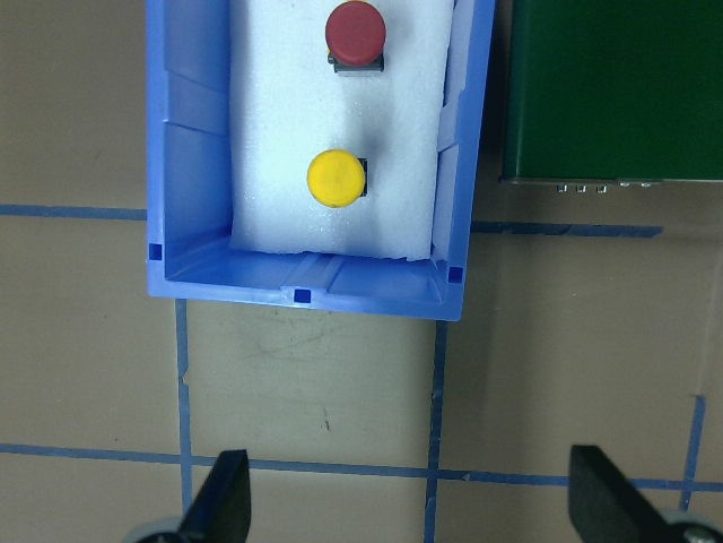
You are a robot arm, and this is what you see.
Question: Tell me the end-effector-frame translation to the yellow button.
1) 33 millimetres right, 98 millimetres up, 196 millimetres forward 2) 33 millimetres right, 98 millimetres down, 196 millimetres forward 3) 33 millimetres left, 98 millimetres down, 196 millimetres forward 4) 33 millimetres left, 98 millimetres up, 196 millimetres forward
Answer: 4

